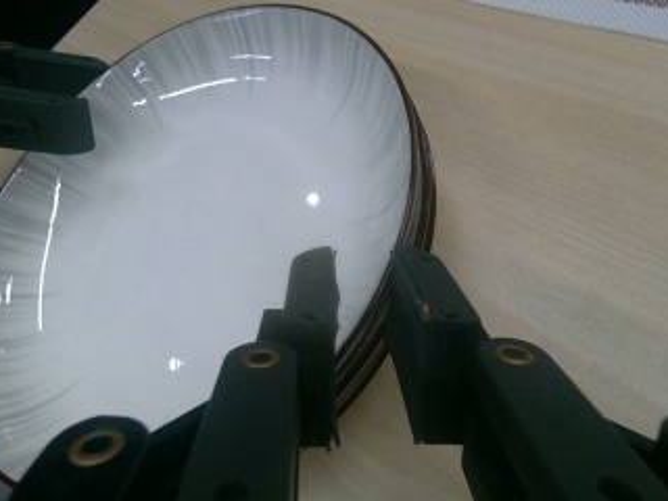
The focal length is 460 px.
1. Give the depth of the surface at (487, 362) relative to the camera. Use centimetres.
That's 7 centimetres.
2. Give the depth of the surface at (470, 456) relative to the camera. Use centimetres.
That's 7 centimetres.
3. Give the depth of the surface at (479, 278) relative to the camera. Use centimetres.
That's 15 centimetres.
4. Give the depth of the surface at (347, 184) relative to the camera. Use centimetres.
That's 17 centimetres.
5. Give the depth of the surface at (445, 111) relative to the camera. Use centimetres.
That's 19 centimetres.
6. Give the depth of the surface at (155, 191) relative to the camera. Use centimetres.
That's 21 centimetres.
